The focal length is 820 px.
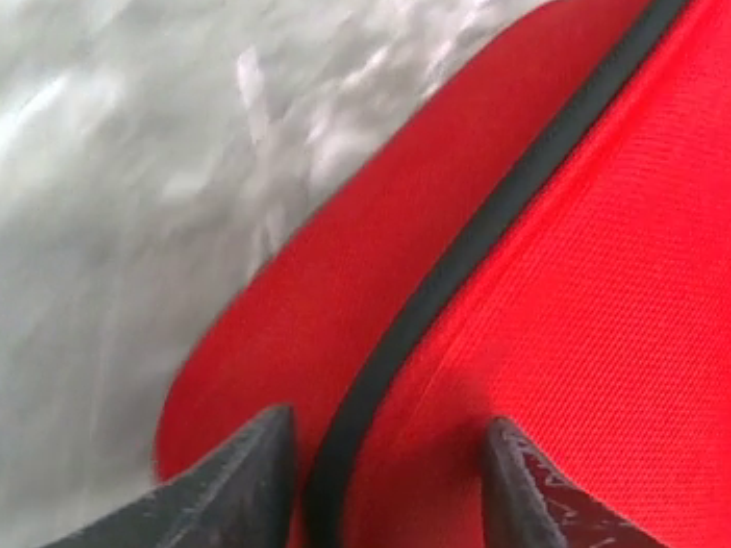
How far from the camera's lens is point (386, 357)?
0.14 metres

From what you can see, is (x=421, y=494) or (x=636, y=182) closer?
(x=421, y=494)

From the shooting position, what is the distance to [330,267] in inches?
7.33

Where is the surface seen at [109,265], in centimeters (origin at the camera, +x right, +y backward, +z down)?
(-6.2, -20.2, -0.2)

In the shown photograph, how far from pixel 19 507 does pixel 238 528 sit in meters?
0.11

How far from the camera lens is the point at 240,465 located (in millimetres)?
113

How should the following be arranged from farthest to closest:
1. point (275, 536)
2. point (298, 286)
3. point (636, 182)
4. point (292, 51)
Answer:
point (292, 51) → point (298, 286) → point (636, 182) → point (275, 536)

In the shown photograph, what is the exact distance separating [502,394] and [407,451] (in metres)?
0.02

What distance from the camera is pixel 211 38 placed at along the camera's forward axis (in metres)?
0.21

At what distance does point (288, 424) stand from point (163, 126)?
98 millimetres

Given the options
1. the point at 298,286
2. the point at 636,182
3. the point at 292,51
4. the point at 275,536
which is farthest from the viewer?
the point at 292,51

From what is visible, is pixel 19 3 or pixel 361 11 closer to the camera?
pixel 19 3

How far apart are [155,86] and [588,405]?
12.9cm

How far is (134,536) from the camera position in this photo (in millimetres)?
89

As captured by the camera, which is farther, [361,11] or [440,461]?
[361,11]

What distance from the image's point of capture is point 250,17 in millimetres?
220

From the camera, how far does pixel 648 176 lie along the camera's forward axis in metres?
0.17

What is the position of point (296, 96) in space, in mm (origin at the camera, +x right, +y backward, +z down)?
(-18, -228, -48)

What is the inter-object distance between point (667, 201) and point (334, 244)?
7.6cm

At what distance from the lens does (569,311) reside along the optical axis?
0.508 ft

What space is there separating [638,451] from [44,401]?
13.6cm

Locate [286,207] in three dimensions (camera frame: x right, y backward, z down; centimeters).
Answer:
(-2.1, -22.7, -1.8)

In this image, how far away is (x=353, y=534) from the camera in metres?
0.13
